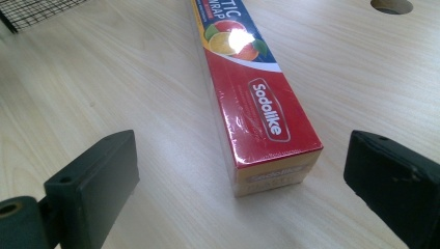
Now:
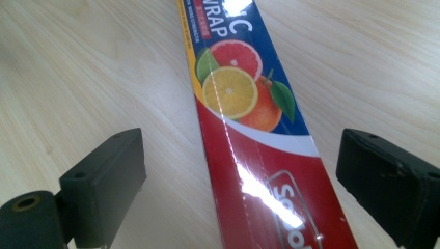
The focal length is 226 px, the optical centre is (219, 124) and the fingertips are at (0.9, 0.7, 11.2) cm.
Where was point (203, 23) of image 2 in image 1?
[209, 12]
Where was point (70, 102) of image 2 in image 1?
[108, 76]
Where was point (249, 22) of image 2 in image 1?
[239, 11]
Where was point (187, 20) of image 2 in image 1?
[198, 11]
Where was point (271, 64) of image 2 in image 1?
[252, 31]
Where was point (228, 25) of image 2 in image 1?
[225, 13]
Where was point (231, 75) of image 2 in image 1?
[227, 35]
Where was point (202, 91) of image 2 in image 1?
[208, 44]
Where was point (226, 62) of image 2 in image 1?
[224, 30]
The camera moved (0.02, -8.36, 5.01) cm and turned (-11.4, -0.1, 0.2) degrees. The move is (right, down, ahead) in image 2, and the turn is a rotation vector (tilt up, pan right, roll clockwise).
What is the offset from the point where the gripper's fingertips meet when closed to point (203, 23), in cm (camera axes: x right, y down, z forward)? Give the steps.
Same point in image 1: (209, 12)
Lens distortion: small
Without the rotation = (209, 12) rotated by (11.4, 0.1, -0.2) degrees = (208, -51)
Parallax in y = -51 − 23 = -74 px
Pixels from centre = -51 − 124 = -175 px
Depth = (focal length × move down − pixels from centre × move ahead) / parallax = (226 × (-8.36) − (-175) × 5.01) / (-74) = (-1889.36 − (-876.75)) / (-74) = -1012.61 / (-74) = 13.7 cm
Right of the camera = (x − centre x) × depth / focal length = (203 − 219) × 13.7 / 226 = -1.0 cm
Down from the camera = (y − centre y) × depth / focal length = (23 − 124) × 13.7 / 226 = -6.1 cm
From the fingertips = (right, down, depth) − fingertips = (-1.0, -6.1, 13.7) − (0.9, 0.7, 11.2) = (-1.9, -6.8, 2.5) cm
Between the fingers? no
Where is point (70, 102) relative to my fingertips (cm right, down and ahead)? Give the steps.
Same point in image 1: (108, 76)
Lens distortion: small
Without the rotation = (108, 76) rotated by (11.4, 0.1, -0.2) degrees = (101, 27)
Parallax in y = 27 − 102 = -75 px
Pixels from centre = 27 − 124 = -97 px
Depth = (focal length × move down − pixels from centre × move ahead) / parallax = (226 × (-8.36) − (-97) × 5.01) / (-75) = (-1889.36 − (-485.97)) / (-75) = -1403.39 / (-75) = 18.7 cm
Right of the camera ≈ -12.5 cm
Down from the camera ≈ -1.8 cm
From the fingertips = (right, down, depth) − fingertips = (-12.5, -1.8, 18.7) − (0.9, 0.7, 11.2) = (-13.4, -2.5, 7.5) cm
Between the fingers? no
